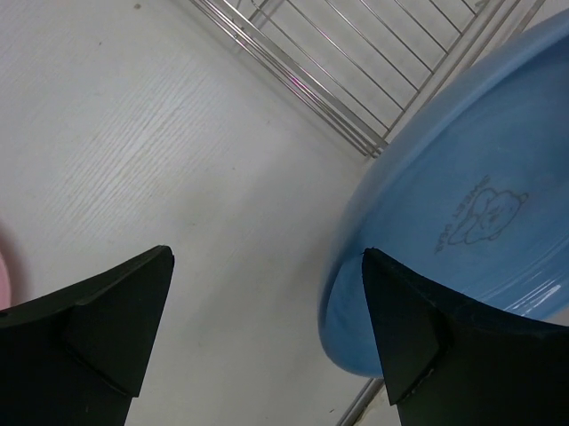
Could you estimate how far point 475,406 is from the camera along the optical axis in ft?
0.22

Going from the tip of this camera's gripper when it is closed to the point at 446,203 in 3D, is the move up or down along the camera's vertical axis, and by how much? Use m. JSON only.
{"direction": "up", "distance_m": 0.023}

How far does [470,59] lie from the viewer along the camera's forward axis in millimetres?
435

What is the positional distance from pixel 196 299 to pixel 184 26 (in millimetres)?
297

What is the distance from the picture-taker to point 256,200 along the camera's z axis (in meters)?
0.40

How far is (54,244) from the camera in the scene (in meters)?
0.36

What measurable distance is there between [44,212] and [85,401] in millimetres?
332

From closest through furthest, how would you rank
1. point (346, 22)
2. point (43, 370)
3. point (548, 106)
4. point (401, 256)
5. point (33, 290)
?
1. point (43, 370)
2. point (548, 106)
3. point (401, 256)
4. point (33, 290)
5. point (346, 22)

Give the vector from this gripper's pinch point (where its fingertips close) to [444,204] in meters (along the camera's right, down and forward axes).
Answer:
(0.082, -0.022, 0.009)

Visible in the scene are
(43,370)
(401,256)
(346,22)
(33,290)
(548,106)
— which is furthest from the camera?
(346,22)

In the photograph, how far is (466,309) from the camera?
3.18 inches

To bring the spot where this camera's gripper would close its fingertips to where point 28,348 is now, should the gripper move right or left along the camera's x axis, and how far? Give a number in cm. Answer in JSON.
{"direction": "left", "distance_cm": 4.3}

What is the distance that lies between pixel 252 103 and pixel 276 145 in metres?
0.05

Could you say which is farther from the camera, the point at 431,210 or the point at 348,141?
the point at 348,141

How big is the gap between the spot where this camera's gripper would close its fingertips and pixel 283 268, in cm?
26.2

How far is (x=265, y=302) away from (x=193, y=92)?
24.8 cm

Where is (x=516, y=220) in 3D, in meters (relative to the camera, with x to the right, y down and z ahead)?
(0.126, 0.002, 0.182)

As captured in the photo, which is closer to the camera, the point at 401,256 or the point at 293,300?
the point at 401,256

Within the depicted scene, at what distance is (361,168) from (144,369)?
0.35 m

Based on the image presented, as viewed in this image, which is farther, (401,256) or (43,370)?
(401,256)

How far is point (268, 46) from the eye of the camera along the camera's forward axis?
0.39 meters

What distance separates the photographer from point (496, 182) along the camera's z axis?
160mm

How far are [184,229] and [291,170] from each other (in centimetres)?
13.6

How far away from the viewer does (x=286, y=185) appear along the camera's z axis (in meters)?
0.40

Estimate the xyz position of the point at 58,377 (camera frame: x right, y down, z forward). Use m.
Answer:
(-0.048, 0.035, 0.076)

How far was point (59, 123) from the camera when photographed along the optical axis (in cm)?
35.1

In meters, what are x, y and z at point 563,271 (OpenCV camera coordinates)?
(0.168, 0.032, 0.203)
